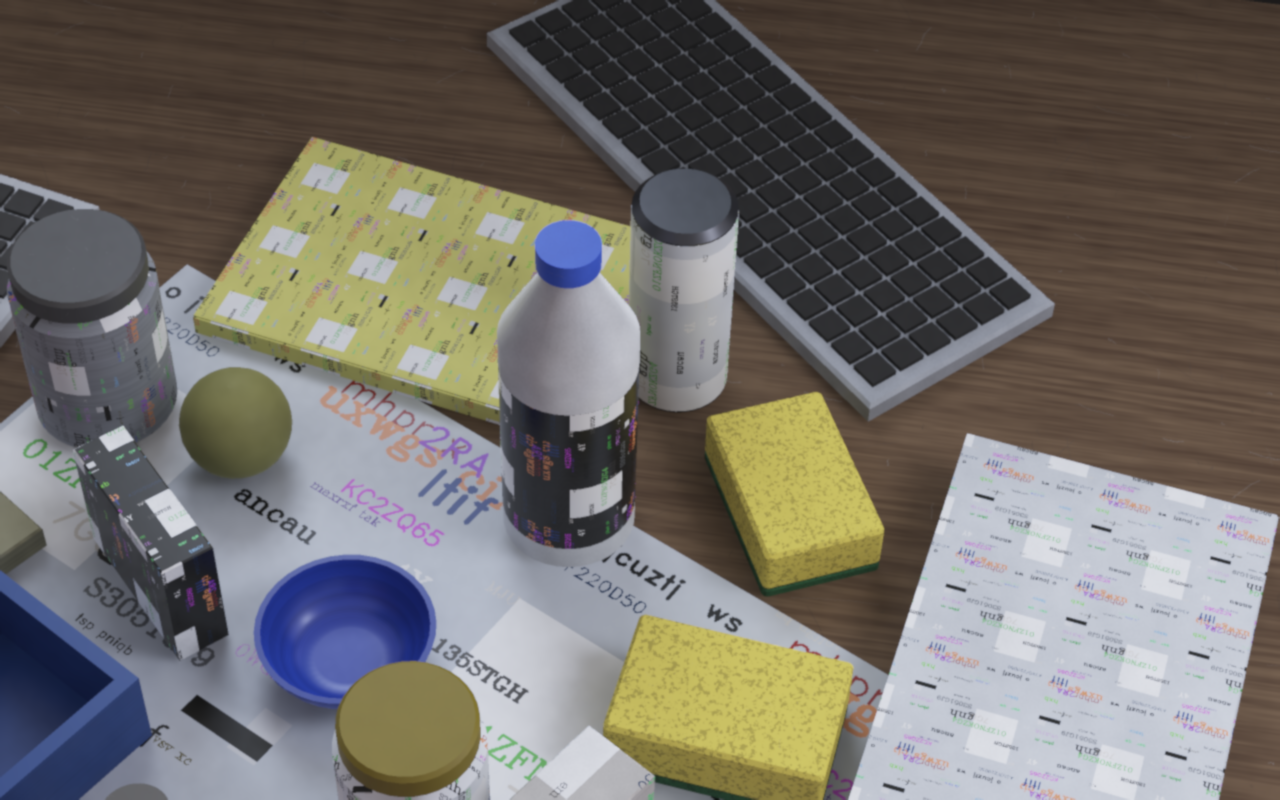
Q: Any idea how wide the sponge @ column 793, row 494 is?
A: Approximately 7 centimeters.
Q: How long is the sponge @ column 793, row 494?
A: Maybe 10 centimeters.
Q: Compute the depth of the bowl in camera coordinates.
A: Somewhere near 122 centimeters.
